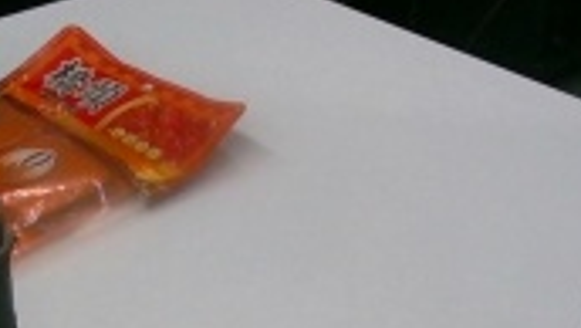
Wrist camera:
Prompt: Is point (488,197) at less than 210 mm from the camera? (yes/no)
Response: no

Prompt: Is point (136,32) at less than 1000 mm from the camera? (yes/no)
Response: yes

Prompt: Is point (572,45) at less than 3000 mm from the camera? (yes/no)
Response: yes

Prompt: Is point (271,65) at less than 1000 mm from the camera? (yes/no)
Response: yes

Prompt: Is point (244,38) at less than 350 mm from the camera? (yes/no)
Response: no

